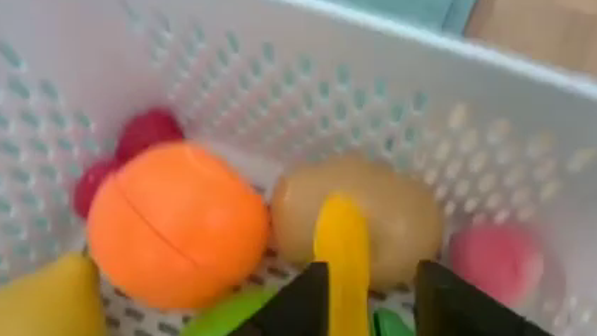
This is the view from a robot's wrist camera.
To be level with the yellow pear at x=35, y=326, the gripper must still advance 0.01m.
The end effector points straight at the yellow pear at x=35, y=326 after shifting 0.09m left and 0.02m down.
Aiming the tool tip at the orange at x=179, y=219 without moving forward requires 0.05m left and 0.01m up.
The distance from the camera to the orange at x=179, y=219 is 0.12m.
